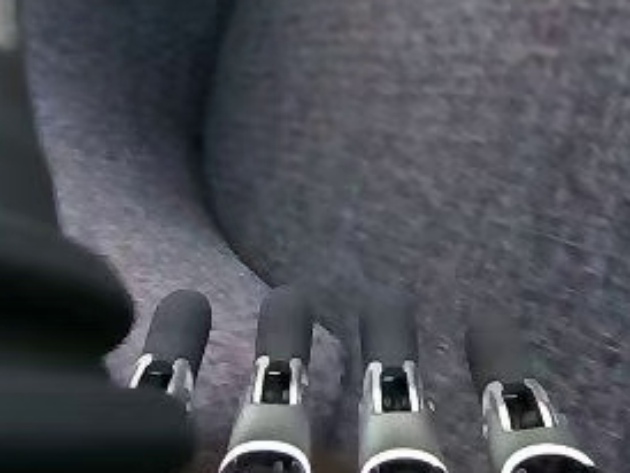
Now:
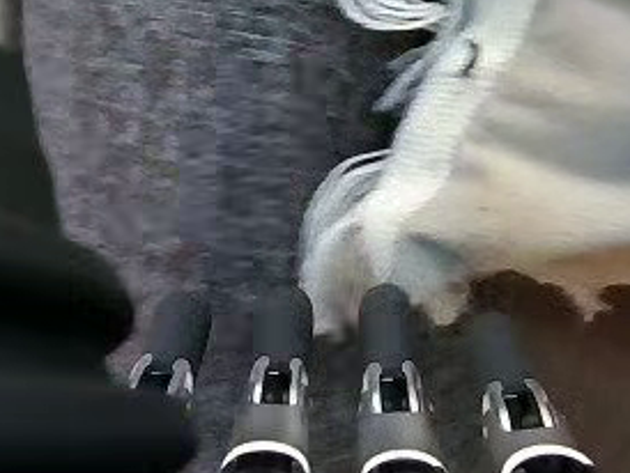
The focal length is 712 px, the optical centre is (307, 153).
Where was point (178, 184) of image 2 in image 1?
out of view
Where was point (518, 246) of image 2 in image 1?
out of view
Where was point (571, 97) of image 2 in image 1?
out of view
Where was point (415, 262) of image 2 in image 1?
out of view
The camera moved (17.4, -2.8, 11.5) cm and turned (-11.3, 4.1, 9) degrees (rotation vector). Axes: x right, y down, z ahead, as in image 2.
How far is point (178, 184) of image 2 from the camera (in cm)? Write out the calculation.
Match in image 1: out of view, so can't triangulate
Depth by eye ≈ 22.4 cm
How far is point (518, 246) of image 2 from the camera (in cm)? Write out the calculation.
Match in image 1: out of view, so can't triangulate
Depth by eye ≈ 16.5 cm
